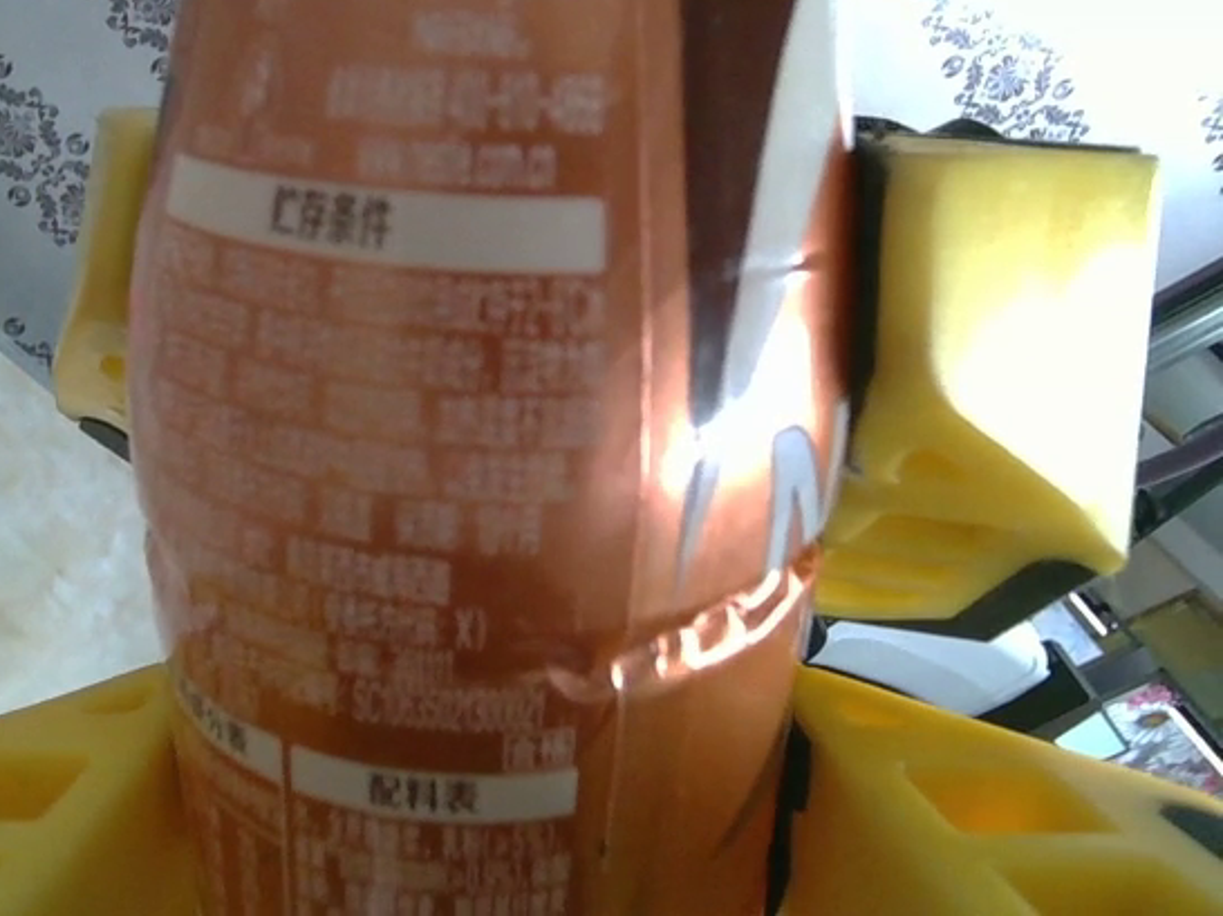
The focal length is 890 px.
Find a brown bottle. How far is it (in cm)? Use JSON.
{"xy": [489, 368], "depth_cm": 4.8}
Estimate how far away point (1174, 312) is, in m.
0.650
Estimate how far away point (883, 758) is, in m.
0.070
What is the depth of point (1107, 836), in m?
0.060
